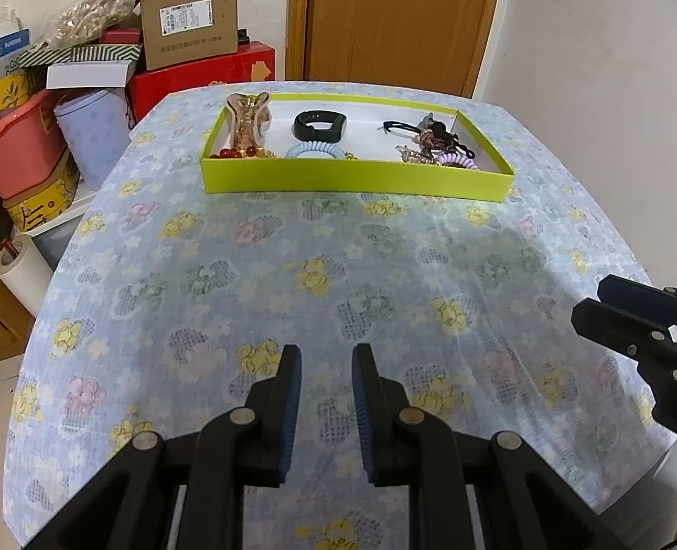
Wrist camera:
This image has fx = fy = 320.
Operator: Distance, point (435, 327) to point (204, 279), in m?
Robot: Roughly 0.147m.
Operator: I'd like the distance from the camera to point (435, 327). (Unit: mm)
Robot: Roughly 188mm.
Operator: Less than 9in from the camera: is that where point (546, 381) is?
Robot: Yes.
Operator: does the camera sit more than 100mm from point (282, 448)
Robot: No.
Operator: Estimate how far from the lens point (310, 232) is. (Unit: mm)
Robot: Roughly 228mm.
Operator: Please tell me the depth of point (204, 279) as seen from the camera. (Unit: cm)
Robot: Roughly 19.3cm.
